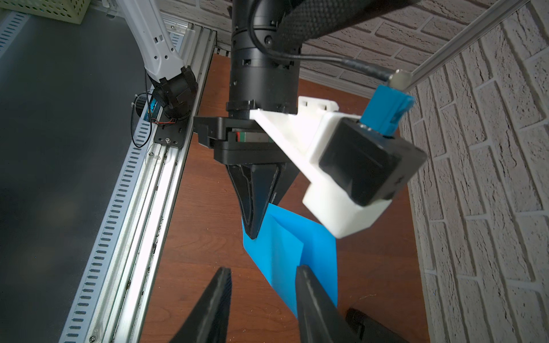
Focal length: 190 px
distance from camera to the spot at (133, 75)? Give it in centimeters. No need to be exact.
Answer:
~52 cm.
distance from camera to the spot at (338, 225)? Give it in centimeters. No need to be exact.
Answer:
~10 cm.
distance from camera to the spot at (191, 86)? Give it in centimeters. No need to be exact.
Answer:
~43 cm.
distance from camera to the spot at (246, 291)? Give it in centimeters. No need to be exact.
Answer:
~44 cm.
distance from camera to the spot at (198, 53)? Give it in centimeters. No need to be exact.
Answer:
~58 cm.
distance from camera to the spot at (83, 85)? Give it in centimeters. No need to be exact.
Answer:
~48 cm.
